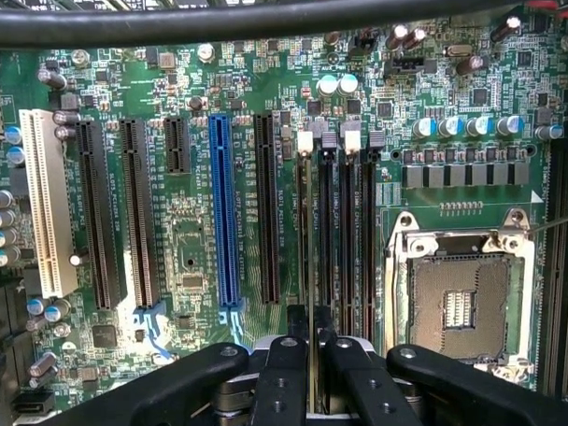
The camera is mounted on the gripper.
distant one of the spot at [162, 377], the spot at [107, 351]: the spot at [107, 351]
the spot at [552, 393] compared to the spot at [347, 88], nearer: the spot at [347, 88]
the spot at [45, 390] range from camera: 0.19 m
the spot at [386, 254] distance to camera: 0.18 m
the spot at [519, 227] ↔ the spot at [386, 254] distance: 0.07 m
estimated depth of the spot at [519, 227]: 0.18 m
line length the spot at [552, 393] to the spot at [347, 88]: 0.19 m
